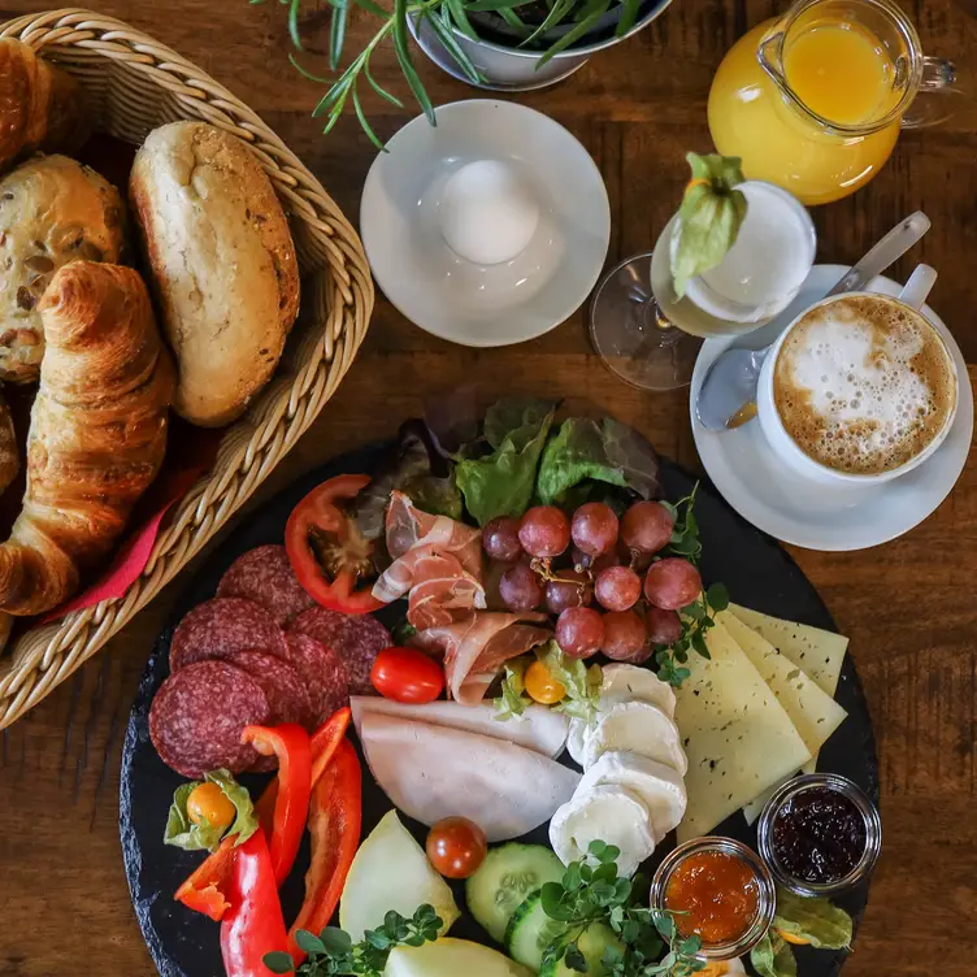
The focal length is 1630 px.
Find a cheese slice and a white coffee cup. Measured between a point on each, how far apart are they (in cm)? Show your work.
Cheese slice: at (730, 735), depth ≈ 85.4 cm
White coffee cup: at (793, 447), depth ≈ 80.1 cm
Offset in the image plane ≈ 15.1 cm
Depth offset = 85.4 - 80.1 = 5.3 cm
Total distance = √(offset in the image plane² + depth offset²) = √(15.1² + 5.3²) = 16.0 cm
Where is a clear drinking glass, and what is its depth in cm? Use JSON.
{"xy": [710, 300], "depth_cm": 74.9}
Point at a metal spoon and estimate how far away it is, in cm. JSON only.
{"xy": [745, 364], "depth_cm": 84.5}
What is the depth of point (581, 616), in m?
0.805
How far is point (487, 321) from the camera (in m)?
0.836
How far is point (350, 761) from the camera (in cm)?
83.3
